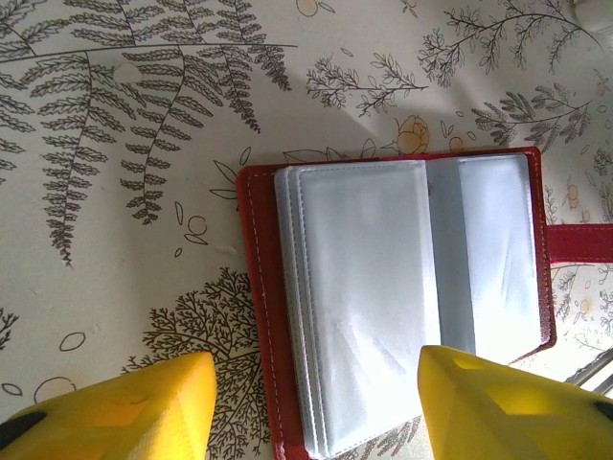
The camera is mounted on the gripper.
(1) How far away is the red card holder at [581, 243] from the hand's fingertips? Reply in plain English.
Solution: The gap is 6.7 inches.
